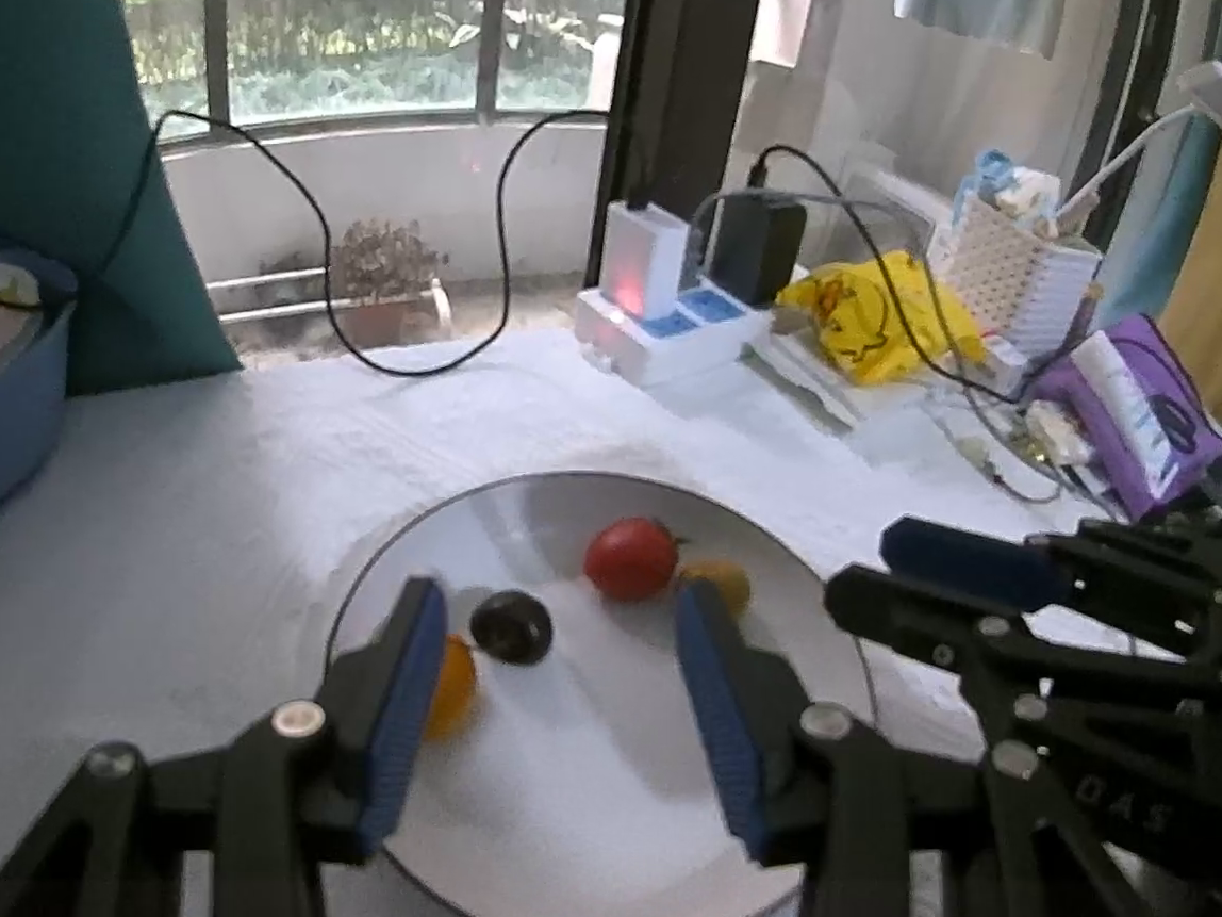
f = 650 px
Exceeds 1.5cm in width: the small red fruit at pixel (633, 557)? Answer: yep
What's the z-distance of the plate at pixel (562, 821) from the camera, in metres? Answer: 0.172m
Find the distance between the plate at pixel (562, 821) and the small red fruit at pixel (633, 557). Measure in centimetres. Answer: 9.6cm
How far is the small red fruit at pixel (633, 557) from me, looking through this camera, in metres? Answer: 0.229m
